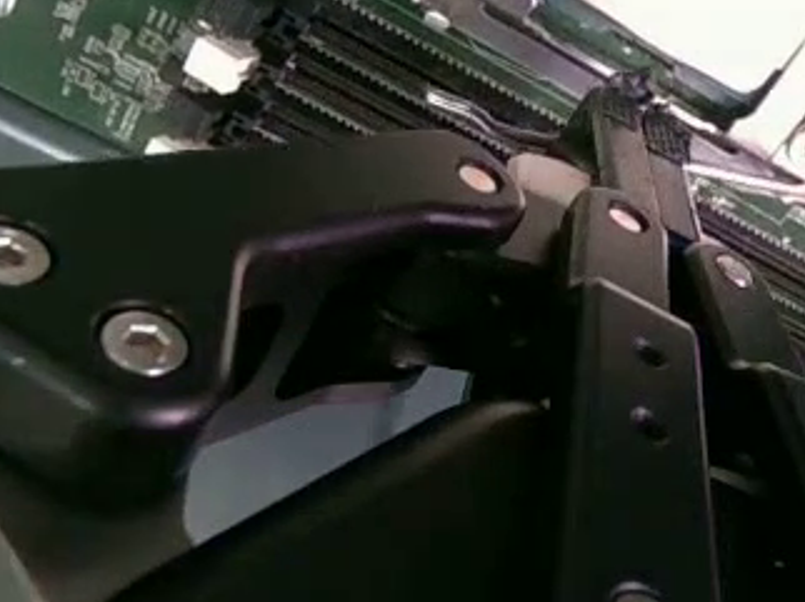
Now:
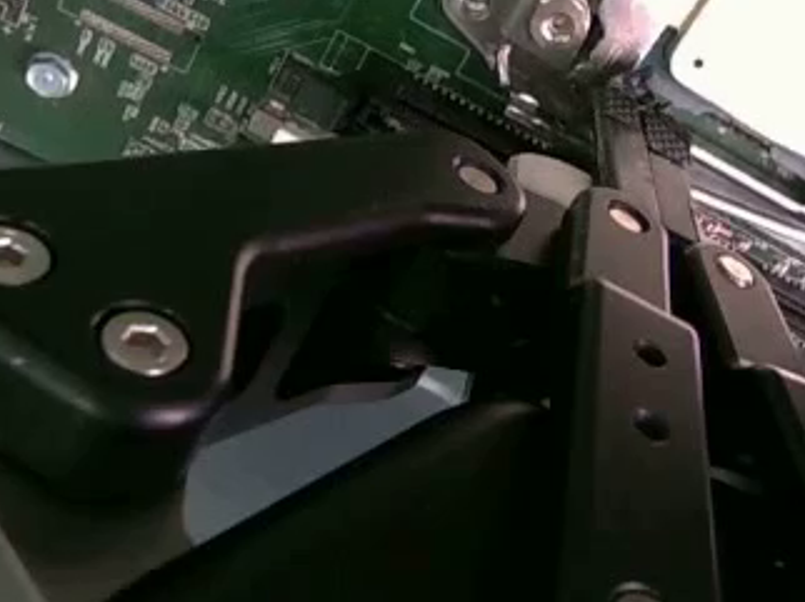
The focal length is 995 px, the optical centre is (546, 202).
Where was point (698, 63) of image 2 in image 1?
out of view
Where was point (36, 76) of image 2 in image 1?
out of view
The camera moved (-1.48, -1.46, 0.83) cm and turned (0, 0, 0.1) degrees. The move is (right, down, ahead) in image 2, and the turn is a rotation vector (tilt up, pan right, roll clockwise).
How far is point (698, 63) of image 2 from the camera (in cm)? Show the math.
Same point in image 1: out of view, so can't triangulate
Depth ≈ 14.9 cm
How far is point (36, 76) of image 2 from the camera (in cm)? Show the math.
Same point in image 1: out of view, so can't triangulate
Depth ≈ 15.7 cm
